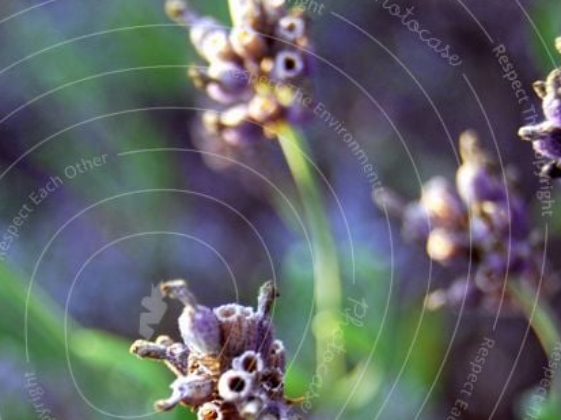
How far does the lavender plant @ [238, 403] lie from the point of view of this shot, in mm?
~188 millimetres
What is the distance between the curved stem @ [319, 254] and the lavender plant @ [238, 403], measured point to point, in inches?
~3.1 inches
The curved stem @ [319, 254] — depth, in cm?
~26.2 centimetres
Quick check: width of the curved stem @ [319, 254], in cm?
~0.3 centimetres
